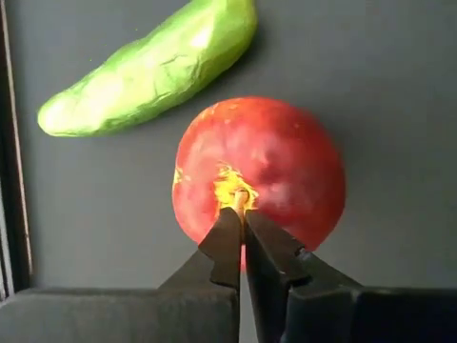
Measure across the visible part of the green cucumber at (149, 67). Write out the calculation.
Physical size ≈ 4.3 cm
Endpoints: (132, 42), (175, 105)
Size in the image = sqrt((175 - 132)^2 + (105 - 42)^2) = 76 px
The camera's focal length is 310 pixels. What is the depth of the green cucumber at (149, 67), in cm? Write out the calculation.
Depth = focal length * physical size / size in the image = 310 * 4.3 / 76 = 17.5 cm
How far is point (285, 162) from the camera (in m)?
0.117
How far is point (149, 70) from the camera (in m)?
0.168
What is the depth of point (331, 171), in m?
0.127
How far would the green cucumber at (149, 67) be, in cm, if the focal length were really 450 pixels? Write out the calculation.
Depth = focal length * physical size / size in the image = 450 * 4.3 / 76 = 25.5 cm
